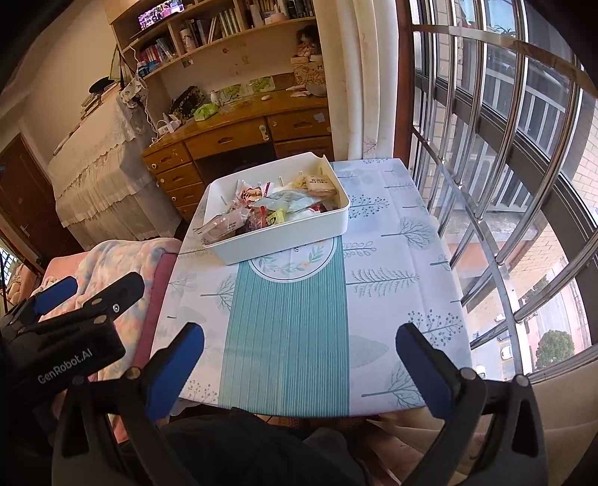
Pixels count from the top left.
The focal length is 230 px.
> is the spot at (412, 341) closer than 20 cm to the camera
Answer yes or no.
Yes.
> In three-dimensional space, how far apart are the spot at (341, 381) and the spot at (412, 341) (cm)?
About 28.8 cm.
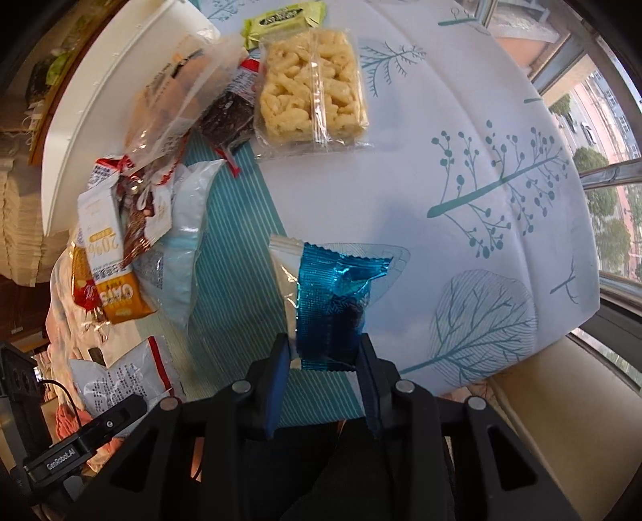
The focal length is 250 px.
> is the spot at (250, 72) closer than 24 cm to the camera
Answer yes or no.
Yes.
> In three-dimensional space, how far apart are the spot at (524, 204) and the spot at (250, 72) (cm)?
About 22.7 cm.
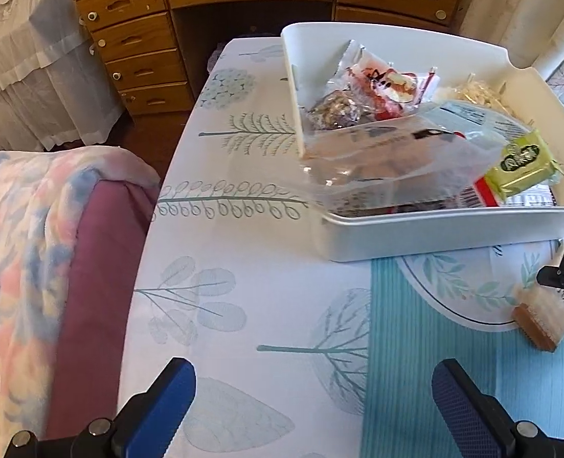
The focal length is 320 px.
> is the spot at (408, 268) closer than 30 cm to the camera
Answer yes or no.
Yes.
> In three-dimensional space, how far apart are the spot at (408, 268) and the spot at (519, 127) (cm)?
About 17.9 cm.
